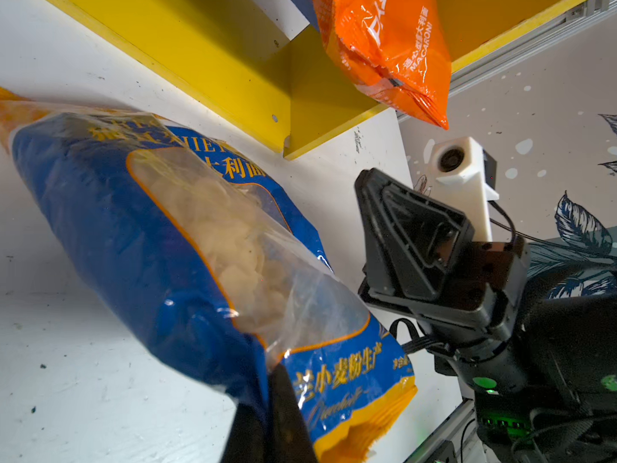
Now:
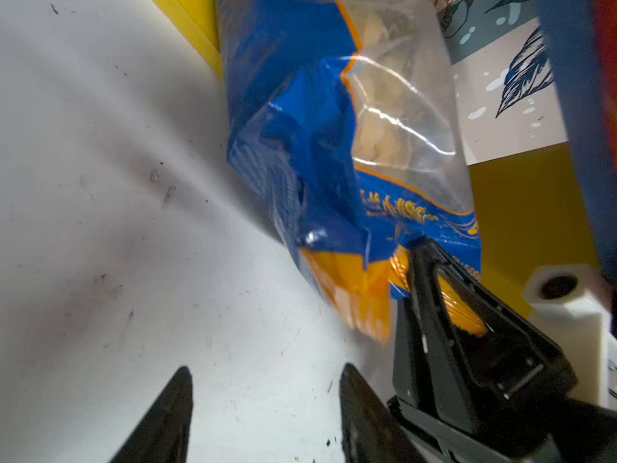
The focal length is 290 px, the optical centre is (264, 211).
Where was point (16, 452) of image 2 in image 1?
out of view
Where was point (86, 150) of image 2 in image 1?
out of view
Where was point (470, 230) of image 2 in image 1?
moved
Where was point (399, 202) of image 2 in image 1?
moved
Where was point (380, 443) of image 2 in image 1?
on the gripper
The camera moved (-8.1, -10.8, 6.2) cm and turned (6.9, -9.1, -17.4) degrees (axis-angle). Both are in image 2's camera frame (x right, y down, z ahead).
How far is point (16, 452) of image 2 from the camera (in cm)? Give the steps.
Same point in image 1: out of view, so can't triangulate
Estimated depth ≈ 9.4 cm
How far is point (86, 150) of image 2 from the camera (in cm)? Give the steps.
Same point in image 1: out of view, so can't triangulate
Estimated depth ≈ 12.1 cm
